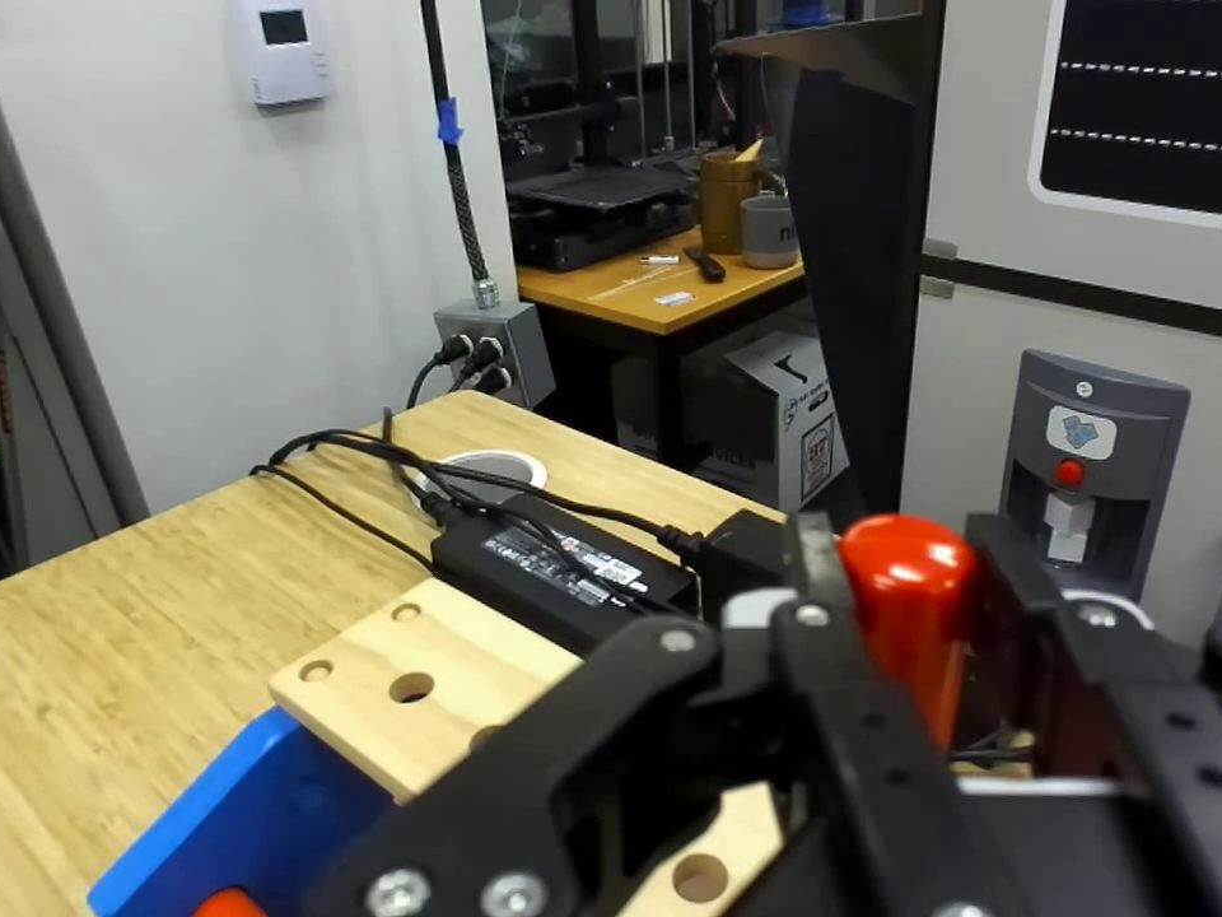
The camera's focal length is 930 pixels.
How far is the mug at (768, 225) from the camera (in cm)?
129.4
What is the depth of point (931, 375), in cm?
69.3
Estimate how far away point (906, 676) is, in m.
0.155
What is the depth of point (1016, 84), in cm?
57.1
